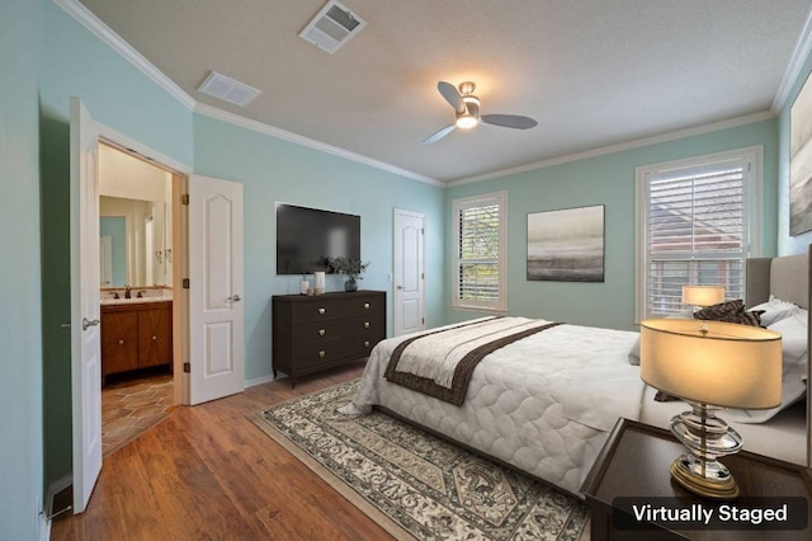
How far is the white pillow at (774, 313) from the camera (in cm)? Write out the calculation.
Edges: (760, 324), (799, 306)
Actual size: about 24.3 cm
Apparent size = sqrt((799 - 760)^2 + (324 - 306)^2) = 43 px
Focal length: about 330 px
Distance = focal length * actual size / apparent size = 330 * 24.3 / 43 = 186.5 cm
